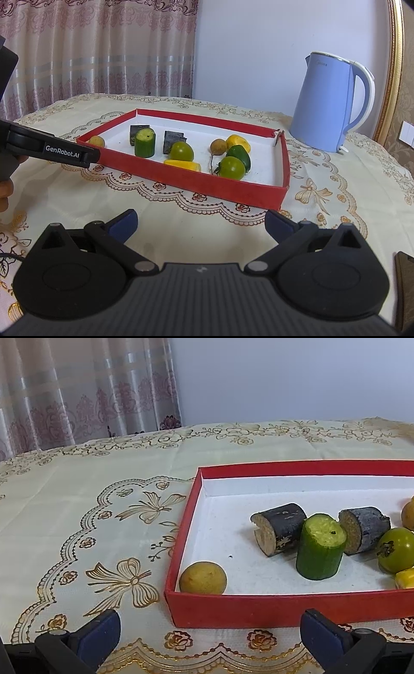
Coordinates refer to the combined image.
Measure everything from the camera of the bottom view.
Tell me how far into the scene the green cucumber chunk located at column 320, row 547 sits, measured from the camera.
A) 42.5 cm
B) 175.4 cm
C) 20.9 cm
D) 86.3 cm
C) 20.9 cm
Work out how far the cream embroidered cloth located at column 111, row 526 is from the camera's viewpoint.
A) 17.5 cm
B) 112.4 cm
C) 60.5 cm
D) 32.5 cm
D) 32.5 cm
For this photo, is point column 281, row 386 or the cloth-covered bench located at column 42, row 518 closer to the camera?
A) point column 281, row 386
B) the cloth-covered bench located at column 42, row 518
B) the cloth-covered bench located at column 42, row 518
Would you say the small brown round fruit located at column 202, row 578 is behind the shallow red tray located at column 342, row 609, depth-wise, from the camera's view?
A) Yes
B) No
A) Yes
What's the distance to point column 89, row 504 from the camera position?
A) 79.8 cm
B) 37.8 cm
B) 37.8 cm
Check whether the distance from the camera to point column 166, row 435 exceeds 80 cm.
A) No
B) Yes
A) No
